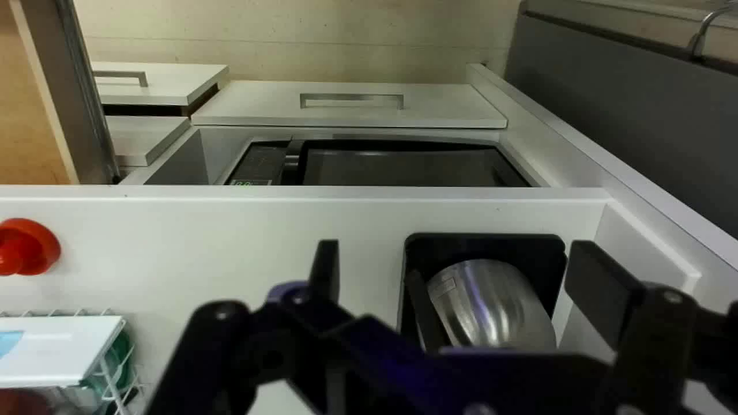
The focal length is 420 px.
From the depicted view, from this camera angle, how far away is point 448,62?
1330 millimetres

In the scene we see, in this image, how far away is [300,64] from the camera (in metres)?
1.32

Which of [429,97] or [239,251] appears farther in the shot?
[429,97]

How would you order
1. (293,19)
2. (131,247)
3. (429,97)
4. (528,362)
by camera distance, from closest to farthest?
(528,362) < (131,247) < (429,97) < (293,19)

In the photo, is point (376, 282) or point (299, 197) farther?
point (376, 282)

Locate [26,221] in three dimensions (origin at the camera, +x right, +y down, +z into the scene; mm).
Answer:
(-436, 15, 532)

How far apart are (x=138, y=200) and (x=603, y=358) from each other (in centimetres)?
63.3

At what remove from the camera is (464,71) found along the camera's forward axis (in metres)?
1.34

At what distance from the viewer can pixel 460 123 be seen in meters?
0.93

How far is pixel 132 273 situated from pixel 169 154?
0.930 ft

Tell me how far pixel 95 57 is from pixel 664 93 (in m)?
1.46

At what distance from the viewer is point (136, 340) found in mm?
632

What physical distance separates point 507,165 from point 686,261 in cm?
41.0

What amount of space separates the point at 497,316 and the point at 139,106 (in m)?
0.85

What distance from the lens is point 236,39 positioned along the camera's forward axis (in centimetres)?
127.5

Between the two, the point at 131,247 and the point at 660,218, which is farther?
the point at 131,247

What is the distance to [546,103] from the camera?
104.2cm

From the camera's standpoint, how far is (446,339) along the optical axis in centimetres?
43.9

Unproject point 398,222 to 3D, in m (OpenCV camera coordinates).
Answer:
(0.033, 0.018, 0.554)

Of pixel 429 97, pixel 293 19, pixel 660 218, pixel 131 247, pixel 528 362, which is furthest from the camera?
pixel 293 19

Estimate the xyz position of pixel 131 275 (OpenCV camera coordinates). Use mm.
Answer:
(-331, 92, 578)

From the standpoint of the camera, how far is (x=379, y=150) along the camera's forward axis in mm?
869

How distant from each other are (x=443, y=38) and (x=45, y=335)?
1.20 metres
